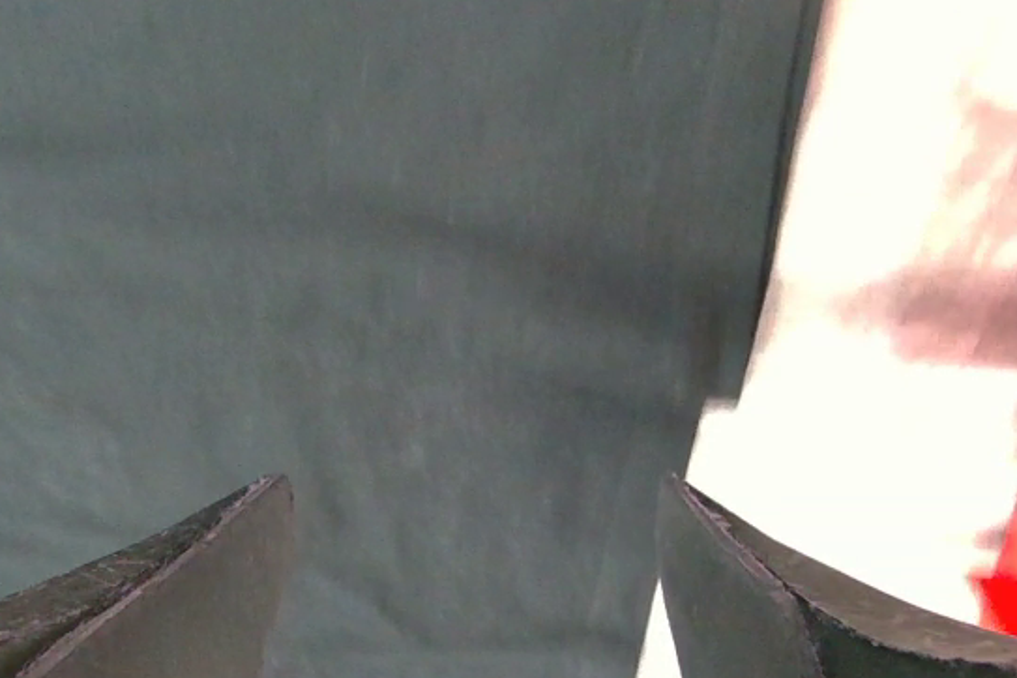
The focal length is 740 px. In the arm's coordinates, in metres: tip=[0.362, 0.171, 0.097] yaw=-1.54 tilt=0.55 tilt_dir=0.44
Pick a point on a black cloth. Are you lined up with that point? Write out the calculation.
Black cloth: at (392, 233)
Going straight down, the gripper lands at: (545, 366)
Offset right in the picture ≈ -0.046 m
Offset up in the picture ≈ 0.038 m
Picture right, in the arm's axes = (cos(yaw), sin(yaw)) = (cos(-1.54), sin(-1.54)) = (0.031, -1.000)
Picture up, in the arm's axes = (-sin(yaw), cos(yaw)) = (1.000, 0.031)
Move = offset right · picture right + offset up · picture up = -0.046 · (0.031, -1.000) + 0.038 · (1.000, 0.031) = (0.037, 0.047) m
Goal = tip + move = (0.362, 0.171) + (0.037, 0.047) = (0.399, 0.218) m
Length of the move = √(0.037² + 0.047²) = 0.060 m
Lined up (within 0.02 m)? 0.060 ≥ 0.02, so no
